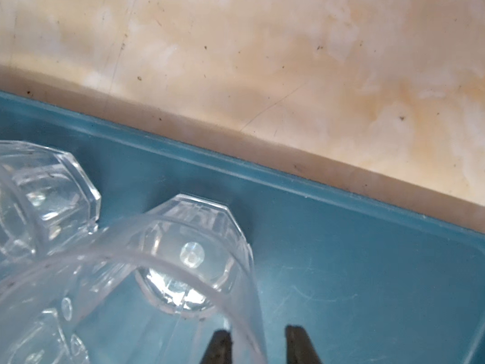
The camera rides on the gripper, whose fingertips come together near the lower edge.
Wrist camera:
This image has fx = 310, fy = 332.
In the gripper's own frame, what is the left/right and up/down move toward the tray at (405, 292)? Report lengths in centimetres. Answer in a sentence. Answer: Move 8.5 centimetres right and 4.2 centimetres down.
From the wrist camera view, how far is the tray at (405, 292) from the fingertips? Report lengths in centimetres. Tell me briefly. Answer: Something like 11.6 centimetres.
